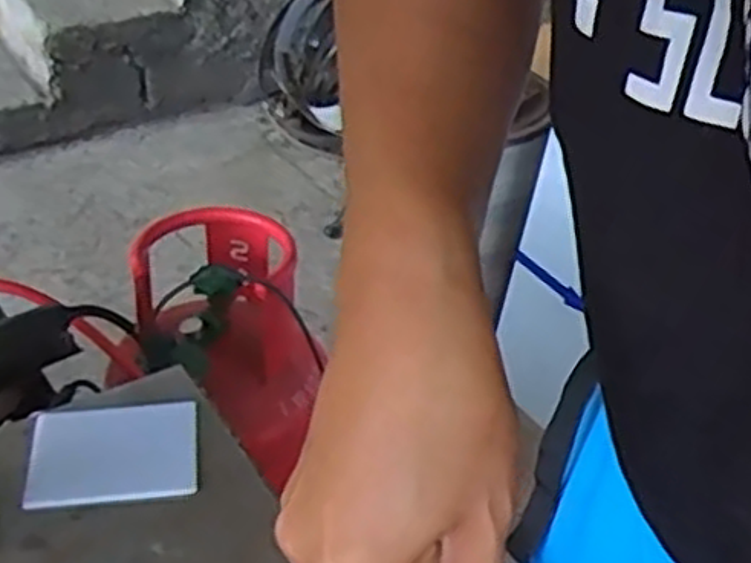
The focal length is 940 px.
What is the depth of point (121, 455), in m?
0.60
